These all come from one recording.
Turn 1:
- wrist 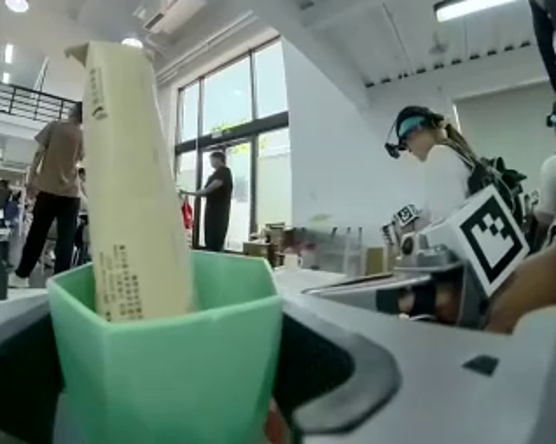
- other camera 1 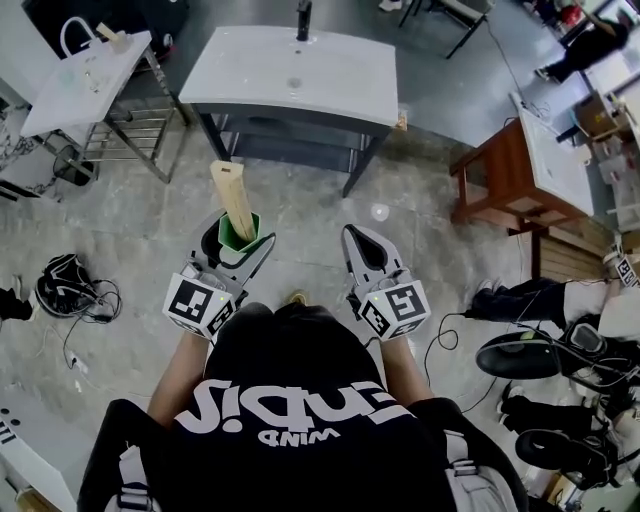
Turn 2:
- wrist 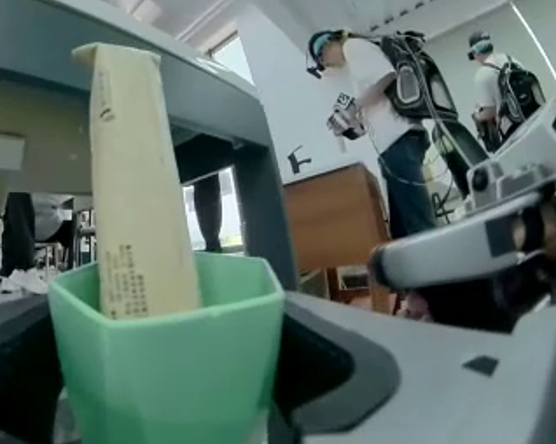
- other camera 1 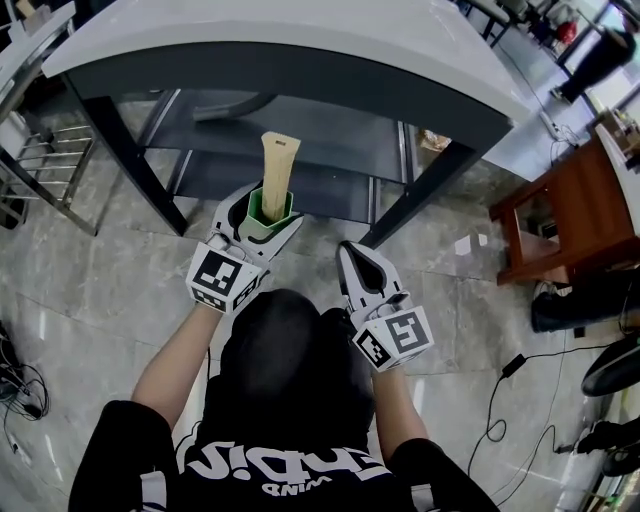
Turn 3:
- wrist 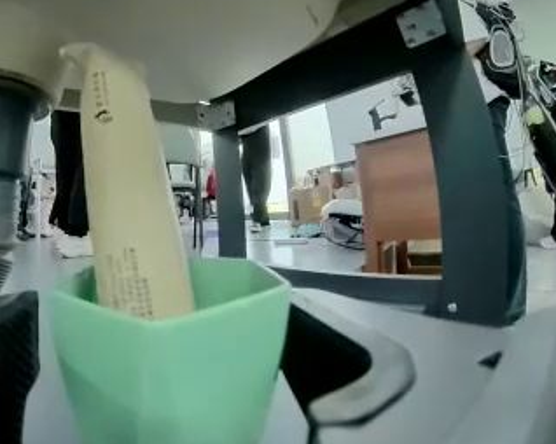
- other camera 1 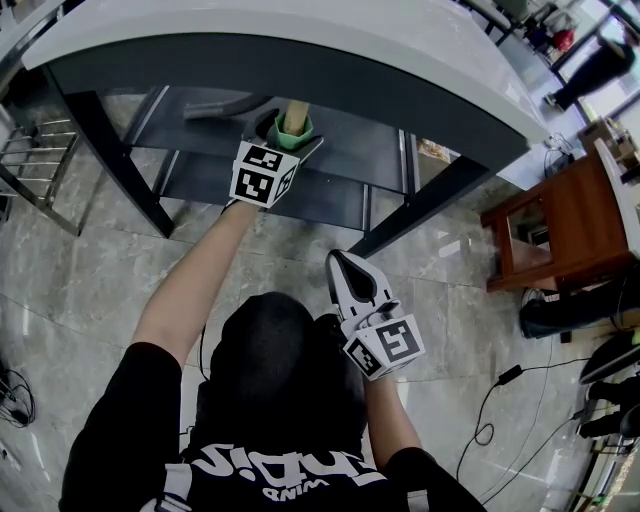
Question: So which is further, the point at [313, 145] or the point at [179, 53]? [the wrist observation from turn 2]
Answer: the point at [313, 145]

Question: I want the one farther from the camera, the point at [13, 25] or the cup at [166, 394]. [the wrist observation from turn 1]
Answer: the point at [13, 25]

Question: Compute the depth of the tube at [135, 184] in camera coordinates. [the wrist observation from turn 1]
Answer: 0.09 metres

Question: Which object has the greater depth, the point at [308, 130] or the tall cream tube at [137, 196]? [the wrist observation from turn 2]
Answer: the point at [308, 130]

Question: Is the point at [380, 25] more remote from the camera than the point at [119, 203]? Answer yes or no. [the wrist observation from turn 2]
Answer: yes

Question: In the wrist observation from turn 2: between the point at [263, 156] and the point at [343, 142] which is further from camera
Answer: the point at [343, 142]

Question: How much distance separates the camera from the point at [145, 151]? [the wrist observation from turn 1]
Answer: 0.09 metres

